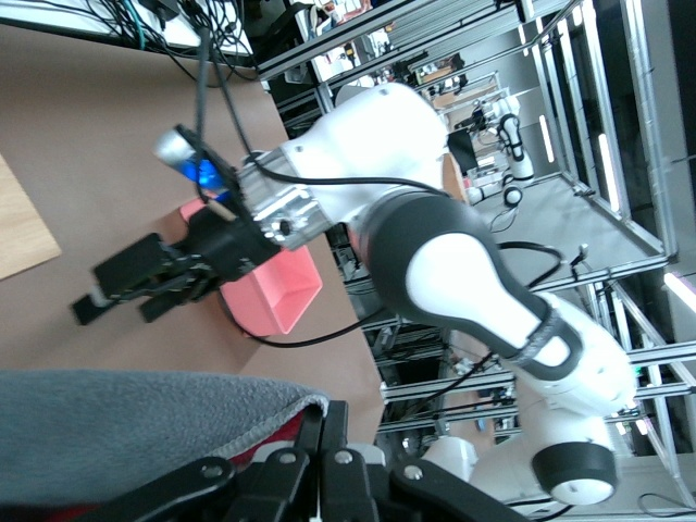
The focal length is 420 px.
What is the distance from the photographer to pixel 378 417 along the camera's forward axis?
4.873 ft

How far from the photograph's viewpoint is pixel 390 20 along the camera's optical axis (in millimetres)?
1127

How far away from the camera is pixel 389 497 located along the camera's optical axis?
0.353 feet

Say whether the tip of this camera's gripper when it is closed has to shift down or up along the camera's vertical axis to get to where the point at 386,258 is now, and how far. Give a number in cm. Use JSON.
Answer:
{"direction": "up", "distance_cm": 6.8}

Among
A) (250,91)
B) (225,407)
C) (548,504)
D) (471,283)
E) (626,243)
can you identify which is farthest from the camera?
(626,243)

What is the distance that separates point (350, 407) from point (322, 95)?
123.9 cm

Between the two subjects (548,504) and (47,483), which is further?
(548,504)

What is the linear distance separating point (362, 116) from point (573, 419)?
39.9cm

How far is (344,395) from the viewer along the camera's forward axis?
1.284 m

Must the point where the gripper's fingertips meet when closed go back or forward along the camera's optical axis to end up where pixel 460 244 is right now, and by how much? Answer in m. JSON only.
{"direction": "forward", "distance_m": 0.171}

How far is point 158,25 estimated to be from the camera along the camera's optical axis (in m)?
0.888

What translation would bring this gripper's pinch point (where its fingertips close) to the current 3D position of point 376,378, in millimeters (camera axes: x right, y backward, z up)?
(105, -1405, -360)

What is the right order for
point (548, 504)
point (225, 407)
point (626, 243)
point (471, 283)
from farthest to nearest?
1. point (626, 243)
2. point (548, 504)
3. point (471, 283)
4. point (225, 407)

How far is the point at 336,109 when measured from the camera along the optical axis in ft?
1.279

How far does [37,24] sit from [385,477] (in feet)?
2.766

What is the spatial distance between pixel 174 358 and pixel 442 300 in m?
0.549

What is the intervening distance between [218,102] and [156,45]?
0.192m

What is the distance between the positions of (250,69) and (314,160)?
999 millimetres

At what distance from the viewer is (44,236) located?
0.556 m

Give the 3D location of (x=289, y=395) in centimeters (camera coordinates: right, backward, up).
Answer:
(-2.2, -15.0, -4.6)

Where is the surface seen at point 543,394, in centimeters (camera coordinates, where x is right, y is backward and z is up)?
(21.0, -45.9, -14.1)

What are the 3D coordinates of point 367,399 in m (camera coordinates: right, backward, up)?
(0.053, -1.431, -0.455)

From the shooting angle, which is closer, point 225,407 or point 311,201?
point 225,407

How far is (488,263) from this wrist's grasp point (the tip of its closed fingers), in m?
0.231

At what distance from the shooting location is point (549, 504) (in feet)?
1.661

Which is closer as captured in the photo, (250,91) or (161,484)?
(161,484)

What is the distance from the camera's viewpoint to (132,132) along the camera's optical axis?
2.499ft
